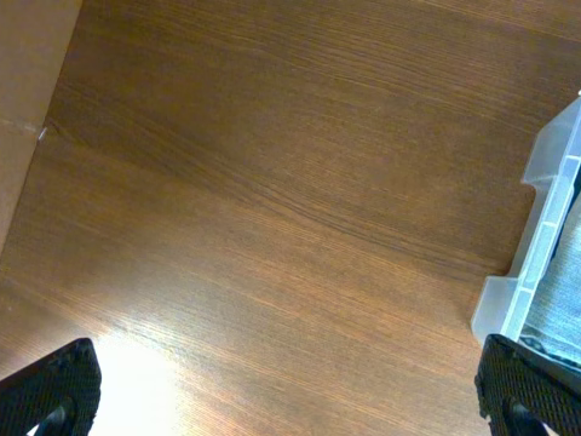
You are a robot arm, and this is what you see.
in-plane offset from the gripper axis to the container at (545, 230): 19.2 centimeters right and 6.7 centimeters down
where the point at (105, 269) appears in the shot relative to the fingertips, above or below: above
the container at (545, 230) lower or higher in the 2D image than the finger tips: higher
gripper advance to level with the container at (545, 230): 19.4 centimeters
